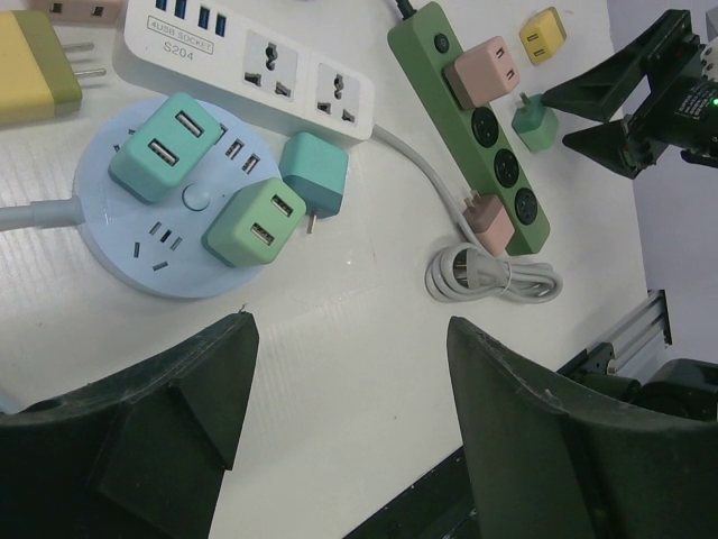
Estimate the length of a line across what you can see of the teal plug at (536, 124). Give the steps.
Physical size: about 5.3 cm
Endpoints: (522, 106), (552, 145)
Size in the image = sqrt((552 - 522)^2 + (145 - 106)^2) = 49 px
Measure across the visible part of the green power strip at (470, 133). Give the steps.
Physical size: about 4.9 cm
Endpoints: (448, 145), (496, 121)
Size in the image = sqrt((496 - 448)^2 + (145 - 121)^2) = 54 px
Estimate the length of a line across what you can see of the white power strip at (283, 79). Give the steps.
Physical size: about 15.5 cm
Endpoints: (124, 25), (373, 110)
Size in the image = sqrt((373 - 124)^2 + (110 - 25)^2) = 263 px
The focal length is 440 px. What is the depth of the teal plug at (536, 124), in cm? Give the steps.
Depth = focal length * physical size / size in the image = 440 * 5.3 / 49 = 47.6 cm
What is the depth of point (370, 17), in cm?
34.9
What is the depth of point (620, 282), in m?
0.617
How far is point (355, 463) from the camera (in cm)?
32.7
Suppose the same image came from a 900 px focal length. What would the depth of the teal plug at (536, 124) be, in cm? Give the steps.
Depth = focal length * physical size / size in the image = 900 * 5.3 / 49 = 97.3 cm
